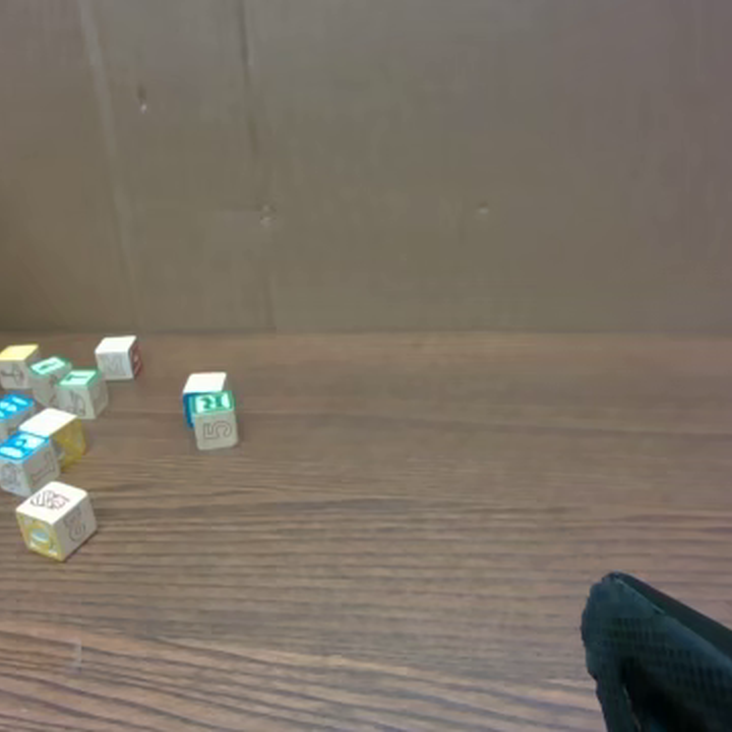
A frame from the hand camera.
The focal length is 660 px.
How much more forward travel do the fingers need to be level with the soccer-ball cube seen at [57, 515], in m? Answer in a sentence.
Along the tool axis, the soccer-ball cube seen at [57, 515] sits beyond the tool tip by 0.23m.
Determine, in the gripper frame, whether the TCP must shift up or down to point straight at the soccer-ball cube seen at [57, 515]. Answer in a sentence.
In gripper coordinates, the vertical direction toward the soccer-ball cube seen at [57, 515] is down.
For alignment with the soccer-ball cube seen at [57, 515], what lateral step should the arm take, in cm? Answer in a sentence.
The side-to-side move that centers the gripper on the soccer-ball cube seen at [57, 515] is 12cm left.
